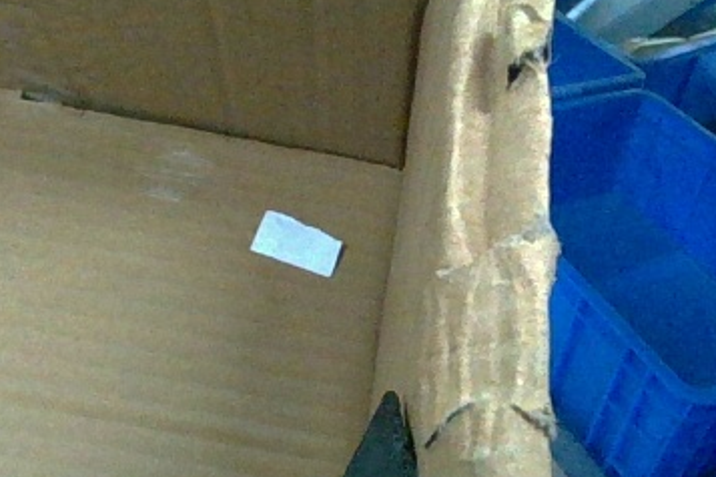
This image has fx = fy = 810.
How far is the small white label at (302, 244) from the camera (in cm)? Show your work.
True span ≈ 3.2 cm
Endpoints: (257, 229), (339, 257)
Span in the image = √((339 − 257)² + (257 − 229)²) = 87 px
Depth = focal length × true span / span in the image = 810 × 3.2 / 87 = 29.8 cm
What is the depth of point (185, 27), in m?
0.272
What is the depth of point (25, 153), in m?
0.306
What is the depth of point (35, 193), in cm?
29.7
